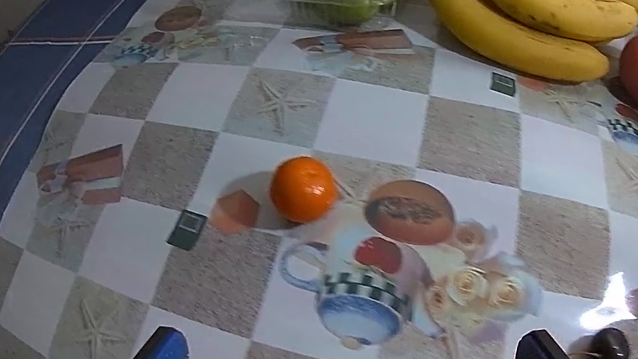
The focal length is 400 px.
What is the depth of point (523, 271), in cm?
20.9
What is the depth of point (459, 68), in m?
0.28
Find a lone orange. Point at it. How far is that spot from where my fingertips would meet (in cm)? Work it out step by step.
Where the fingertips would meet: at (347, 317), depth ≈ 13.1 cm
Lone orange: at (303, 189), depth ≈ 20.6 cm
Ahead = object depth - fingertip depth = 20.6 - 13.1 = 7.5 cm
Right of the fingertips ≈ -2.3 cm
Down from the fingertips ≈ -4.7 cm
Distance = √(ahead² + right² + down²) = √(7.5² + (-2.3)² + (-4.7)²) = 9.1 cm
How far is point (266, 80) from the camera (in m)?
0.28
